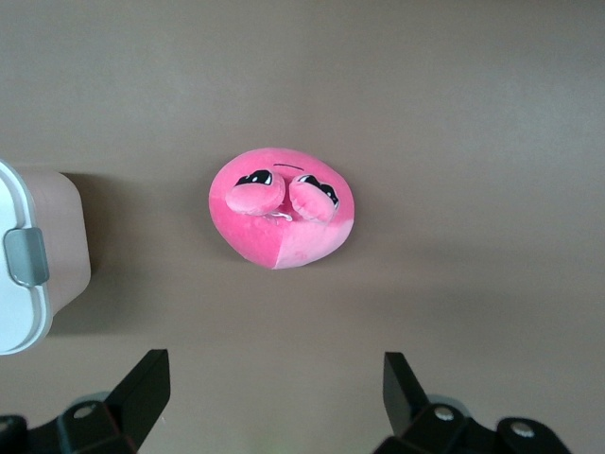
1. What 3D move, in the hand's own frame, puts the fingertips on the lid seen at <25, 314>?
Left 12.3 in / down 2.7 in / forward 10.0 in.
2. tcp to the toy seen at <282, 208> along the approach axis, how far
9.6 in.
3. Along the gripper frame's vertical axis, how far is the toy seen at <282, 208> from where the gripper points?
Up 2.1 in.
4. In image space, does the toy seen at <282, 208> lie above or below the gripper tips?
Above.
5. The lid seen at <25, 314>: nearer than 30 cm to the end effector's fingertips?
No.
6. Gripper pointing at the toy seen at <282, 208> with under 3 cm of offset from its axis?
No.
